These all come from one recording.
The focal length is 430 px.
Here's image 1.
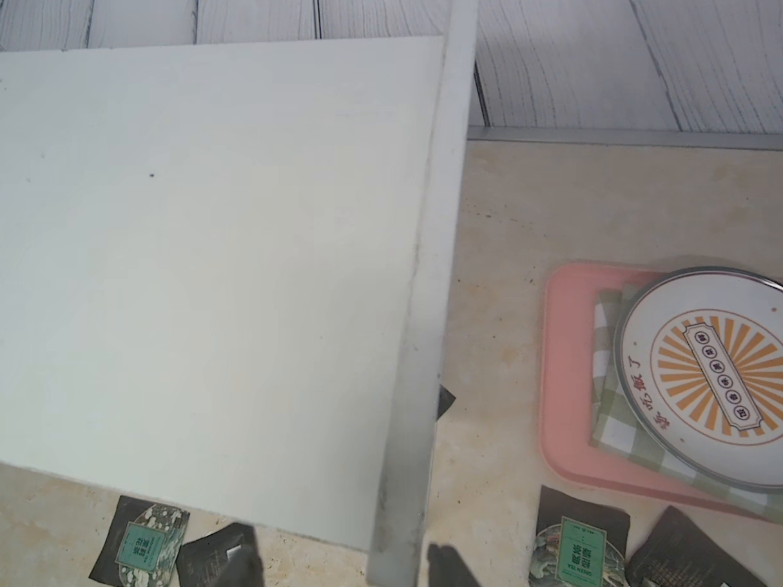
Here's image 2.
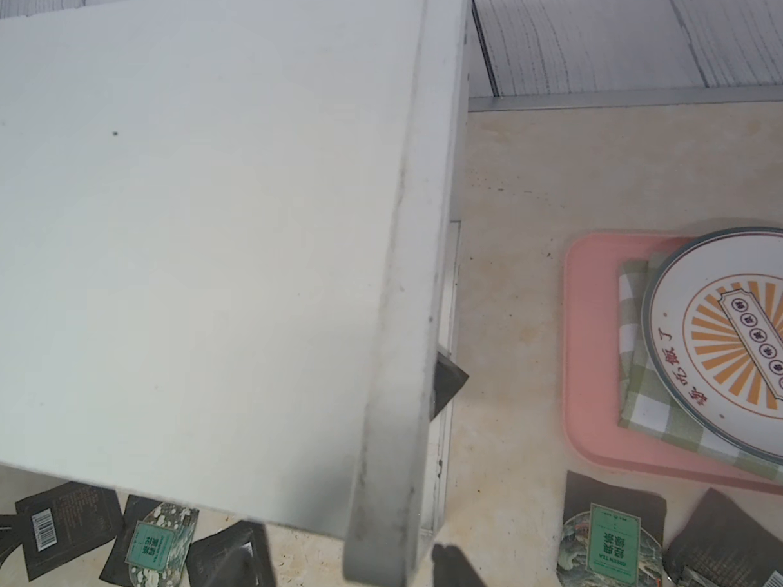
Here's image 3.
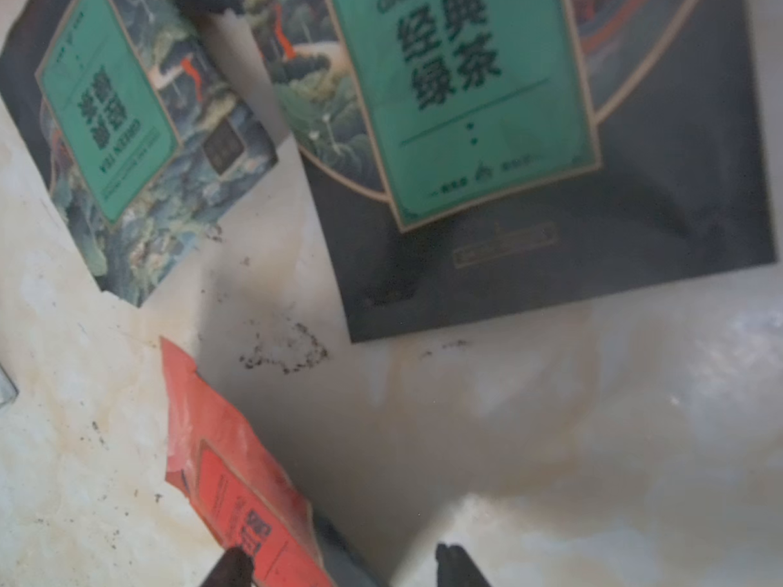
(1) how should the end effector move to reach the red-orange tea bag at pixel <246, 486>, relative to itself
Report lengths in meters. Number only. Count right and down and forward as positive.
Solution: (-0.024, -0.008, 0.011)
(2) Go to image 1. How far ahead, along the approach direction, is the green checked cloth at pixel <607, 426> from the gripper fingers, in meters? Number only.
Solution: 0.257
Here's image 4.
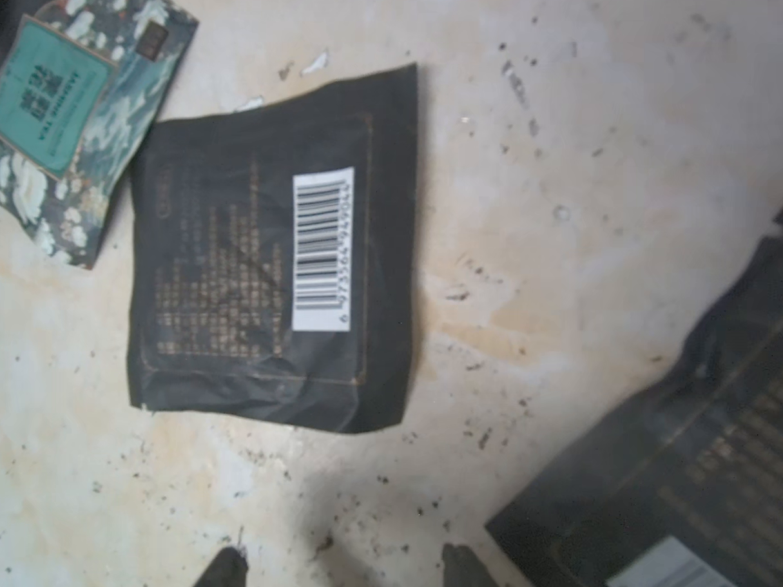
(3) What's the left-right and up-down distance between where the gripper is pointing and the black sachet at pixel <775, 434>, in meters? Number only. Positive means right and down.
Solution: (0.074, -0.036)
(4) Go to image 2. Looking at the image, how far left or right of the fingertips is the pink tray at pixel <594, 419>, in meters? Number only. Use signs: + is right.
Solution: 0.222
